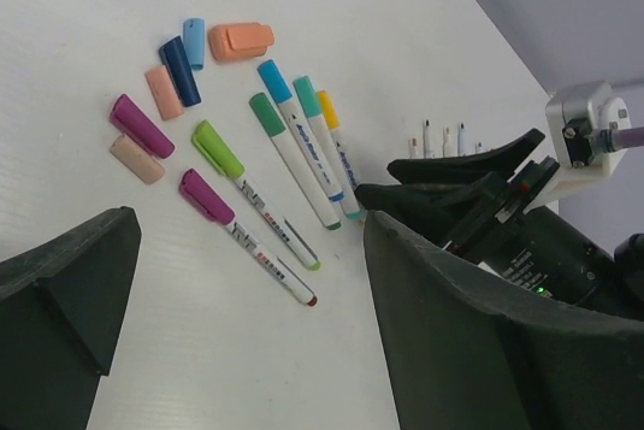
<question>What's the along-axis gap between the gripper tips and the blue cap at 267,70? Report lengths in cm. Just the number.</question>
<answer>18.0</answer>
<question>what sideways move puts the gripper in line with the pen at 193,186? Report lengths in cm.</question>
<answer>left: 3.8</answer>
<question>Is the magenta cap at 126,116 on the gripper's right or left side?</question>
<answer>left</answer>
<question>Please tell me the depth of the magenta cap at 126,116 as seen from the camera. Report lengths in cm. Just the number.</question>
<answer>25.0</answer>
